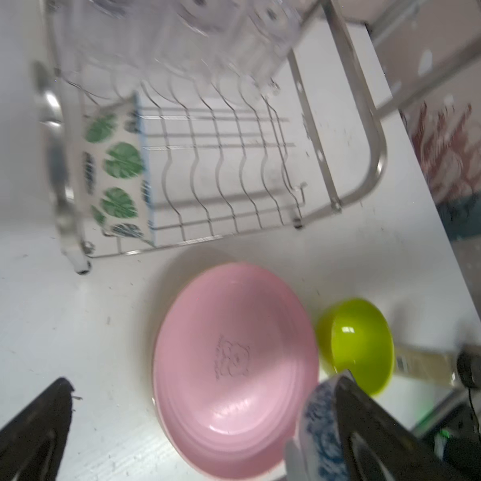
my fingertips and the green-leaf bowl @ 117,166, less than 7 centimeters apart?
No.
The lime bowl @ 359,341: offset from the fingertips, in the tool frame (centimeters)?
Right by 22.6 centimeters; down by 20.9 centimeters; forward by 21.4 centimeters.
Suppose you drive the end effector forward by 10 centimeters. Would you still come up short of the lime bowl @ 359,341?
Yes.
